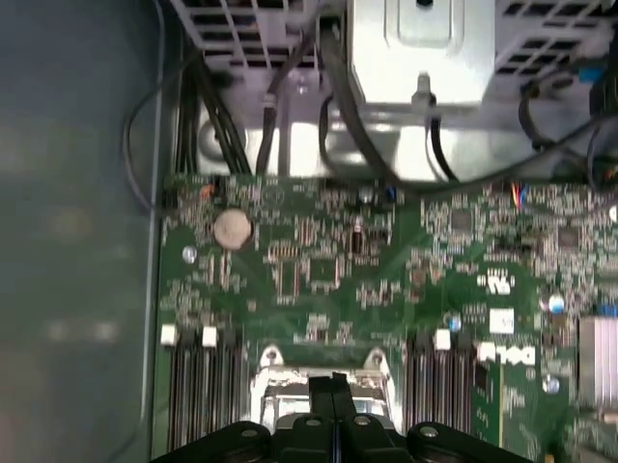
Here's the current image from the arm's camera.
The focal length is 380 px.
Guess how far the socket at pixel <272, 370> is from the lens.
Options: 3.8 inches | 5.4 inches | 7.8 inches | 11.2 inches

7.8 inches

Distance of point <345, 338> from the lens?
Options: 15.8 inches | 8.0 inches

8.0 inches

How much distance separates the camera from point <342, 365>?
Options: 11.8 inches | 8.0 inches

8.0 inches

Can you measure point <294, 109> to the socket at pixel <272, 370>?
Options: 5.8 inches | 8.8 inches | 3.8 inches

5.8 inches

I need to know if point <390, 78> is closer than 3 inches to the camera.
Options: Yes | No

No

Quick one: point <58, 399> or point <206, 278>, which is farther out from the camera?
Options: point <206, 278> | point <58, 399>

point <206, 278>

